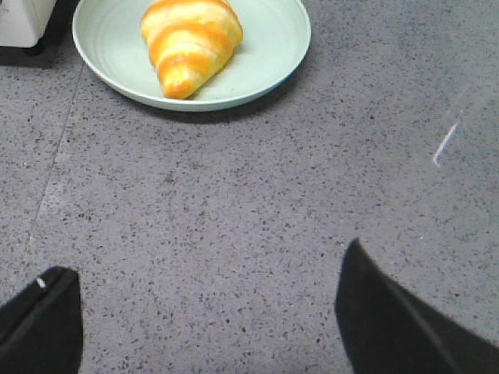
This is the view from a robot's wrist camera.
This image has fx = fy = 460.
Need the left-right offset of the bread at (191, 27) wrt the fingertips. Answer in cm. Round it. Say it as you would aloud.
Left: one centimetre
The plate at (273, 17): left or right of the hand?
Right
Does pointing the jaws straight at the plate at (273, 17) require an upward or a downward shift in the gripper camera image?
Up
In this picture, how far from the camera is the plate at (273, 17)? Answer in cm. Round it. Say it as you would aloud.
Forty-two centimetres
In the tool frame, what's the up-or-down component of the offset to the bread at (191, 27) from the tool axis? Answer in cm. Round it. Say it as you would aloud.
Up: five centimetres
Moving forward 20 centimetres along where it's aimed, does the hand stay short of the bread at (191, 27)?
Yes
